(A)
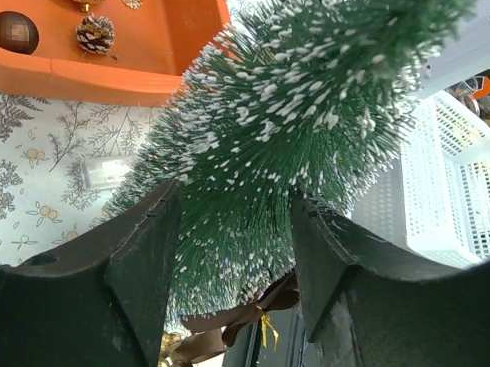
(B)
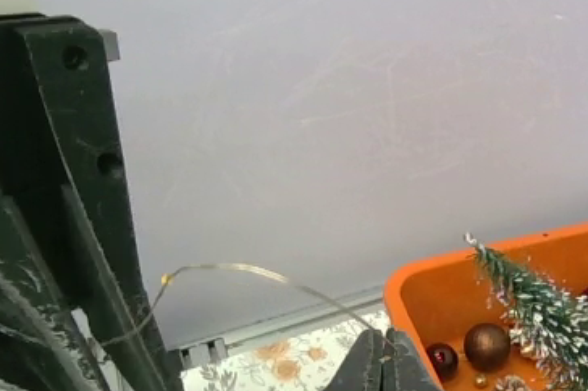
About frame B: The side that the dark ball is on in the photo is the right.
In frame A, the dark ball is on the left.
